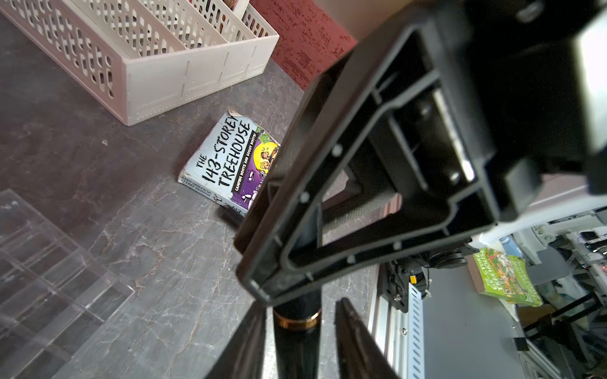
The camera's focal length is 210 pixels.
the organizer @ column 190, row 36 relative to gripper: 17.8 centimetres to the left, 13.8 centimetres up and 35.1 centimetres forward
